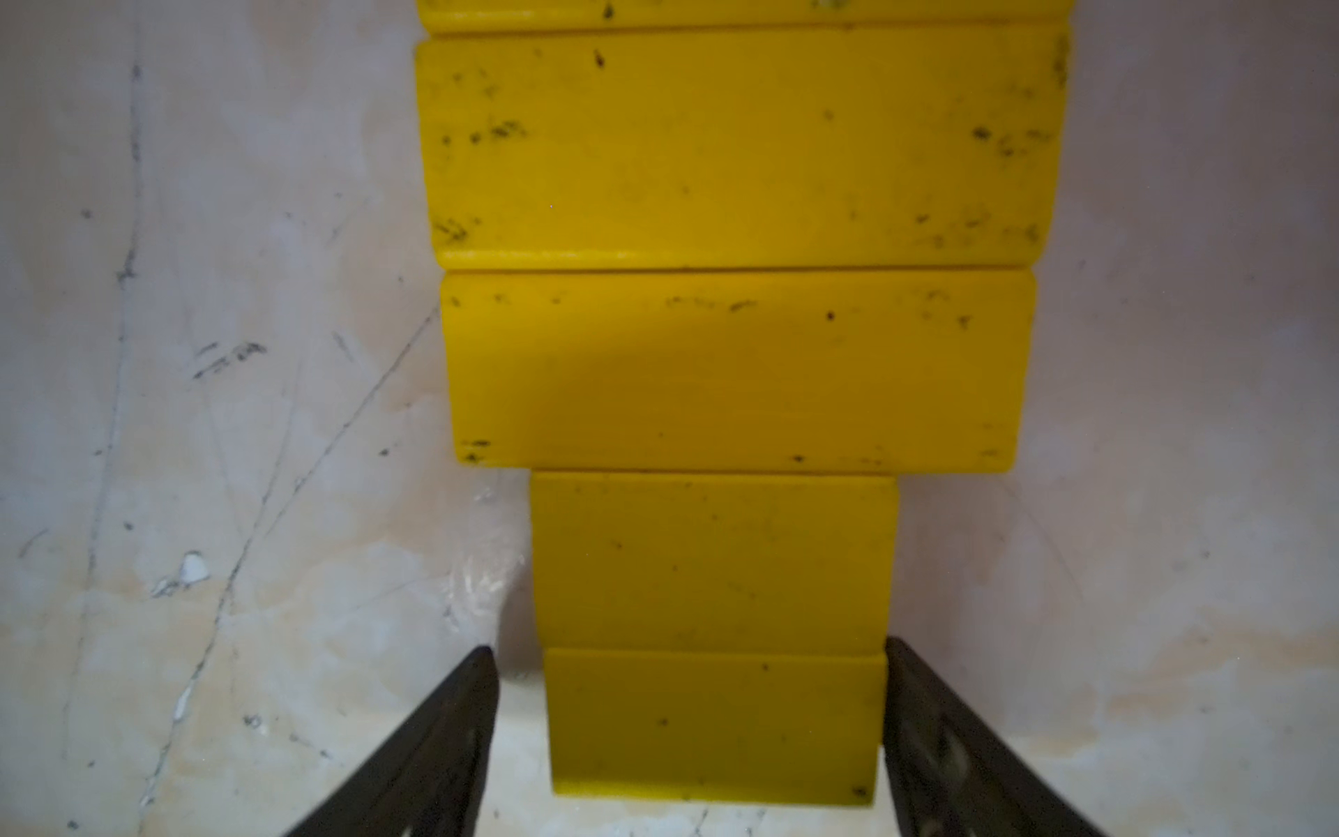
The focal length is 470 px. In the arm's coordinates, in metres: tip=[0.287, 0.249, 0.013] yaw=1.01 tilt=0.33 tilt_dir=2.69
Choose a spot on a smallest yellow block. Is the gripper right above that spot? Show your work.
Smallest yellow block: at (713, 725)
Going straight down, the gripper lands at: (672, 682)
Offset right in the picture ≈ 0.008 m
Offset up in the picture ≈ 0.000 m
Picture right, in the arm's axes = (cos(yaw), sin(yaw)) = (cos(1.01), sin(1.01)) = (0.532, 0.847)
Picture up, in the arm's axes = (-sin(yaw), cos(yaw)) = (-0.847, 0.532)
Move = offset right × picture right + offset up × picture up = 0.008 × (0.532, 0.847) + 0.000 × (-0.847, 0.532) = (0.004, 0.007) m
New position = tip + move = (0.287, 0.249) + (0.004, 0.007) = (0.291, 0.256) m
Distance to move = √(0.004² + 0.007²) = 0.008 m
Lined up (within 0.02 m)? 0.008 < 0.02, so yes
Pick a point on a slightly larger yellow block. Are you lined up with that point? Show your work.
Slightly larger yellow block: at (713, 562)
Going straight down, the gripper lands at: (672, 682)
Offset right in the picture ≈ 0.007 m
Offset up in the picture ≈ 0.029 m
Picture right, in the arm's axes = (cos(yaw), sin(yaw)) = (cos(1.01), sin(1.01)) = (0.532, 0.847)
Picture up, in the arm's axes = (-sin(yaw), cos(yaw)) = (-0.847, 0.532)
Move = offset right × picture right + offset up × picture up = 0.007 × (0.532, 0.847) + 0.029 × (-0.847, 0.532) = (-0.021, 0.021) m
New position = tip + move = (0.287, 0.249) + (-0.021, 0.021) = (0.266, 0.270) m
Distance to move = √((-0.021)² + 0.021²) = 0.030 m
Lined up (within 0.02 m)? 0.030 ≥ 0.02, so no
